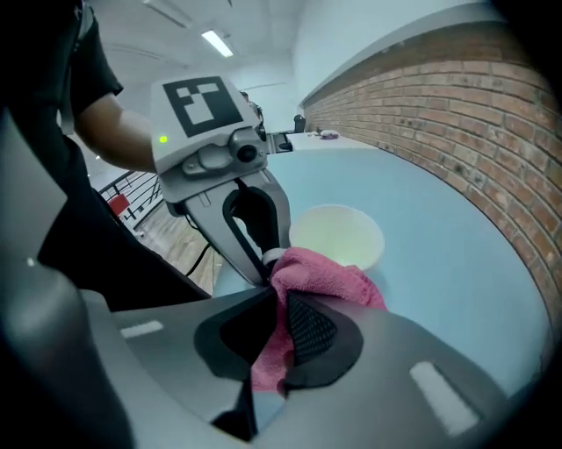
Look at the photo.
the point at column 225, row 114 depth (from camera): 79mm.
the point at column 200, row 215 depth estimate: 89mm.
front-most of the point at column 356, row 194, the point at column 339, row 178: The point at column 356, row 194.
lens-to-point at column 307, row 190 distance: 353mm.
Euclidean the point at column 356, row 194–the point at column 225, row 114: 328mm.
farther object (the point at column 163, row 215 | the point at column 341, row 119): The point at column 163, row 215.
